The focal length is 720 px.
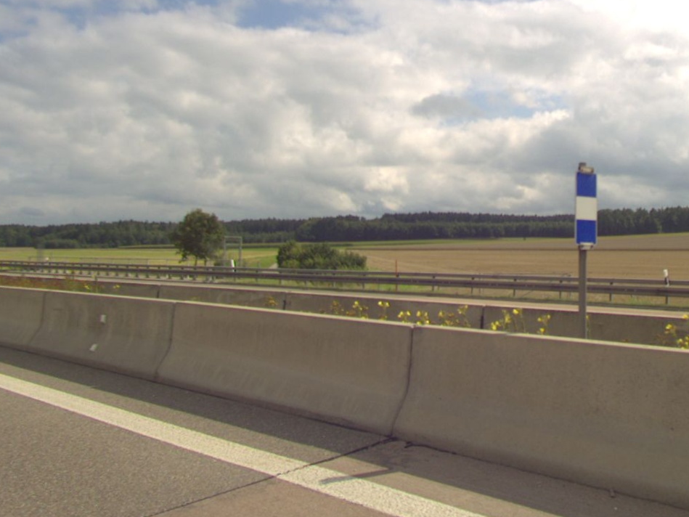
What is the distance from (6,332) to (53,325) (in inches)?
60.2

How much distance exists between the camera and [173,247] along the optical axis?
266 feet

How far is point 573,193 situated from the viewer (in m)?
5.24

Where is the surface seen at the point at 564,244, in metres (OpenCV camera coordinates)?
(1.67, -0.10, 5.29)

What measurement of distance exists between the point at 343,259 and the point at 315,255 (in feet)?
20.4

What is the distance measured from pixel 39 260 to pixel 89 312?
56.2m

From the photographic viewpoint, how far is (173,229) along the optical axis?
8243cm

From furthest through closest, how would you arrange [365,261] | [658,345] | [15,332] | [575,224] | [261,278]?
[365,261] → [261,278] → [15,332] → [658,345] → [575,224]

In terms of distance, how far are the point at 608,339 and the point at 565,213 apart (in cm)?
192

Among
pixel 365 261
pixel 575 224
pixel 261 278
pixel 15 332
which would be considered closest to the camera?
pixel 575 224

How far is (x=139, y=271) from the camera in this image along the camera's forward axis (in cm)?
4735

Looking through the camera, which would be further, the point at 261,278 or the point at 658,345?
the point at 261,278

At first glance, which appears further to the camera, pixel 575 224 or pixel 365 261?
pixel 365 261

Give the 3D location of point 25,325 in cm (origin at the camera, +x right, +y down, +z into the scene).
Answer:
(-446, 91, 1110)

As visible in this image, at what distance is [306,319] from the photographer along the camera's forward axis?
9.29 meters

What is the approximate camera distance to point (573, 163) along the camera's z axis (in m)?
5.28

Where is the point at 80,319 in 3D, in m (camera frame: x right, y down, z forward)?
(-3.25, 0.74, 9.69)

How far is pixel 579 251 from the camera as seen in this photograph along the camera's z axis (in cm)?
530

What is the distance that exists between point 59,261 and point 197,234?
2386cm

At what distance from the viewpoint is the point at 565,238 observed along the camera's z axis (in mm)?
5288

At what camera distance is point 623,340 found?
6576 mm

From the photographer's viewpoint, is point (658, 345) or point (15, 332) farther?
point (15, 332)

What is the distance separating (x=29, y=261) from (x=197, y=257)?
20508 millimetres
